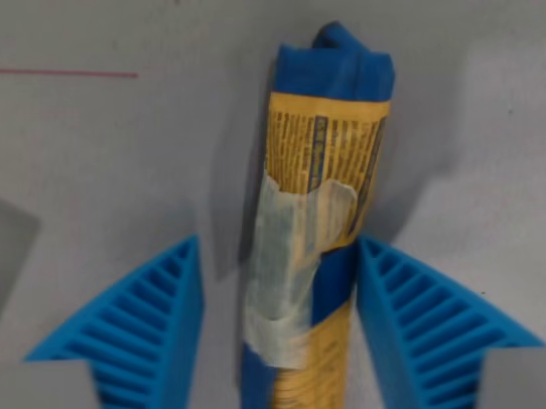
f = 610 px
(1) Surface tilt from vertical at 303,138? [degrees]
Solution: 54
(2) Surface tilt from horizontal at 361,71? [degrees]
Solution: 13
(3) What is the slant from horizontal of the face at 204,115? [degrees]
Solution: 0
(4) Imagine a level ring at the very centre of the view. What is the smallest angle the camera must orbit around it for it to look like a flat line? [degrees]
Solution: 70
